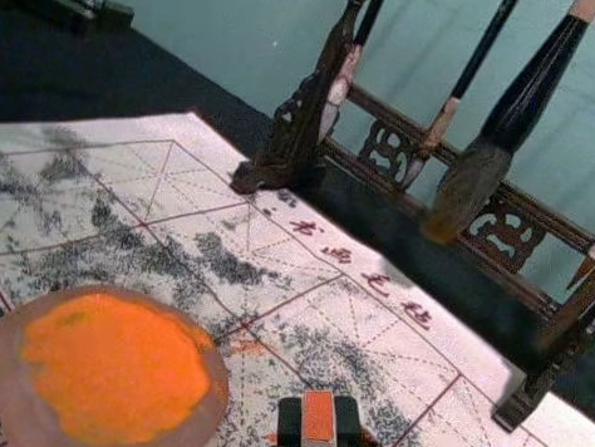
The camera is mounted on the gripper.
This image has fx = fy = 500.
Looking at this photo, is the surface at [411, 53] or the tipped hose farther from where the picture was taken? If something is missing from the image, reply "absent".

absent

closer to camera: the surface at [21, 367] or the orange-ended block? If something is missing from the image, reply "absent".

the orange-ended block

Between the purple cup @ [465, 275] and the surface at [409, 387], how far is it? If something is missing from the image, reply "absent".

absent

